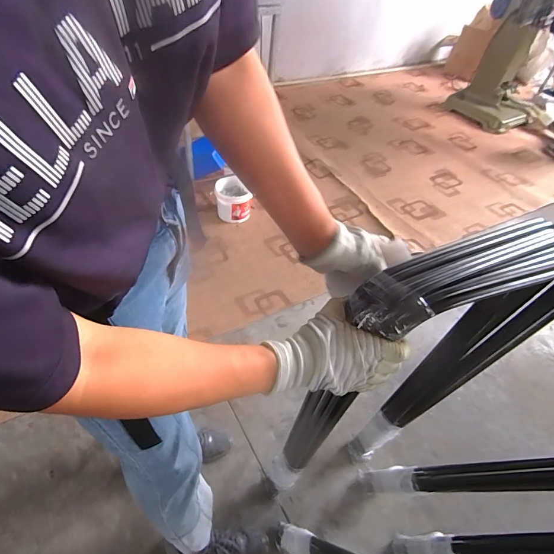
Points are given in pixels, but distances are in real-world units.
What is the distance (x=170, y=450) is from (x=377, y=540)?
0.716 metres

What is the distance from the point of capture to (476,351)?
25.85 inches

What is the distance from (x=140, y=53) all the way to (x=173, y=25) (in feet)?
0.080

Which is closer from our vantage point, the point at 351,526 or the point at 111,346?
the point at 111,346

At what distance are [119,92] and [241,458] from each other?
1040 mm

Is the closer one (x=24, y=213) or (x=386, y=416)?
(x=24, y=213)

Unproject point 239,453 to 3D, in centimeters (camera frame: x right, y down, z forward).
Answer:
(-12.0, 55.0, 101.3)

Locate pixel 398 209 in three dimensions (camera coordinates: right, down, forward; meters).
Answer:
(0.634, -0.340, 1.967)

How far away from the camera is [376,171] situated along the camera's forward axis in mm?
2245

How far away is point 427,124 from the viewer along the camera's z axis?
2.596 metres

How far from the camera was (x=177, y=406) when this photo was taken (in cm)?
25.9

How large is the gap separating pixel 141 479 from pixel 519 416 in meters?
1.275

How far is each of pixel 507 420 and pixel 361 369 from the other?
1147mm

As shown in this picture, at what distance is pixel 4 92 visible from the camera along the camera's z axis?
0.142 metres

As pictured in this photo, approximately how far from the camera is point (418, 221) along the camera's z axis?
6.341 feet

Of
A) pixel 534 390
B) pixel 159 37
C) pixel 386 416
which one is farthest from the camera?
pixel 534 390

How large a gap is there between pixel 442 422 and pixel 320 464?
0.438 metres

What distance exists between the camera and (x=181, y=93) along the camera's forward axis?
26.1cm

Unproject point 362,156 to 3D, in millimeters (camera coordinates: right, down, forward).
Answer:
(529, -742, 2363)

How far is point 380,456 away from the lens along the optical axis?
1062mm

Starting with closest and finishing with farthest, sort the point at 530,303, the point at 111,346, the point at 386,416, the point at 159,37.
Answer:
the point at 159,37
the point at 111,346
the point at 530,303
the point at 386,416

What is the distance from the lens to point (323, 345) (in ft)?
1.128

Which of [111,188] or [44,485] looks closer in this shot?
[111,188]
